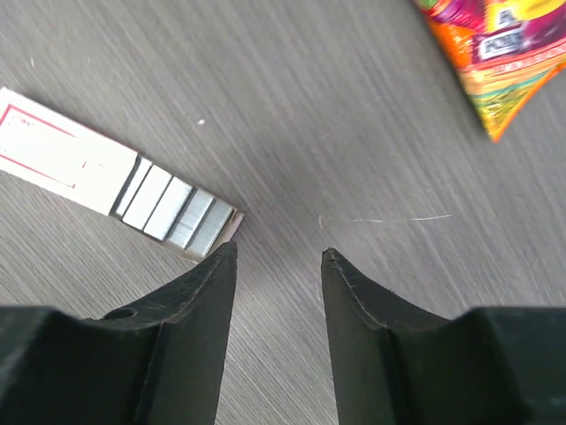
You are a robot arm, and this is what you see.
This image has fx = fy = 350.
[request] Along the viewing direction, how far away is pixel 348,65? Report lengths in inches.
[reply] I'd say 8.4 in.
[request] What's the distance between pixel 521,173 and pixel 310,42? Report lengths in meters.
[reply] I get 0.178 m.
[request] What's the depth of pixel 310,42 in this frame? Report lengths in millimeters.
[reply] I'd say 208 mm.
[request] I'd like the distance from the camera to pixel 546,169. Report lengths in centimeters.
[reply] I'd estimate 25.3 cm.
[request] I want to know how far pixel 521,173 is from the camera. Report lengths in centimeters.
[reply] That's 24.9 cm.
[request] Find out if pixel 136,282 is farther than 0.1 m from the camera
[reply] Yes.
